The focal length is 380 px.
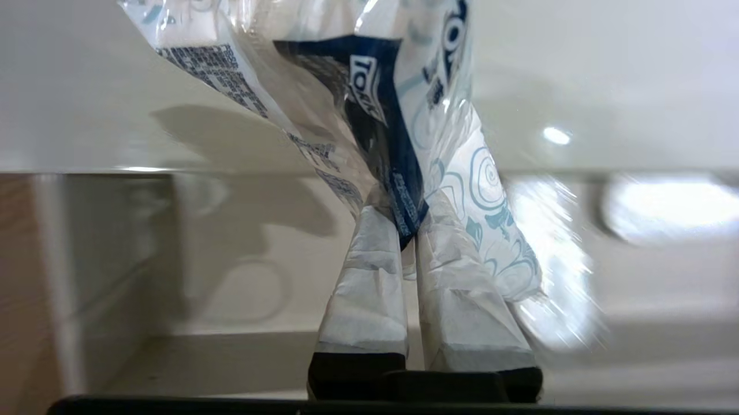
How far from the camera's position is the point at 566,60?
0.357m

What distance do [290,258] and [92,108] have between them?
0.316m

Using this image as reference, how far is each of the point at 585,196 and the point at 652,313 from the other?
0.812 feet

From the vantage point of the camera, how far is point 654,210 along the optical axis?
57.8 centimetres

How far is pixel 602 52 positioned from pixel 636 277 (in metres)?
0.444

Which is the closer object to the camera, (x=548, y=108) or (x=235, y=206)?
(x=548, y=108)

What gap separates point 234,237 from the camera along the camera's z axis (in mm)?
556

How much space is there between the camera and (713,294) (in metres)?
0.651

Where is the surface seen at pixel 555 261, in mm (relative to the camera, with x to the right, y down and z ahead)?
(268, 69, 543)

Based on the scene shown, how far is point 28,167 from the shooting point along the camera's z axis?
1.048 feet

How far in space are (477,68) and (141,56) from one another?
11.62 inches

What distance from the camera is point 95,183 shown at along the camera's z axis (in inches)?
16.60

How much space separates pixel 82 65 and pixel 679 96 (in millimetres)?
552

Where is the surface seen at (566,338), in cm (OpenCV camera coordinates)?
(28.0, 17.9, 53.5)

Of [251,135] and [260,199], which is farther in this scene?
[260,199]

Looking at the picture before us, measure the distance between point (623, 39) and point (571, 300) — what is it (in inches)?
13.67

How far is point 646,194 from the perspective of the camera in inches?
22.43

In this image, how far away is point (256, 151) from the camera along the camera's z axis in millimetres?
342

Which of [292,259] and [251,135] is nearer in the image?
[251,135]

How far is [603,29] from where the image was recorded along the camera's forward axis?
0.356 metres

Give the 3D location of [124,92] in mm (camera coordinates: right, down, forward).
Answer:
(-210, -104, 319)
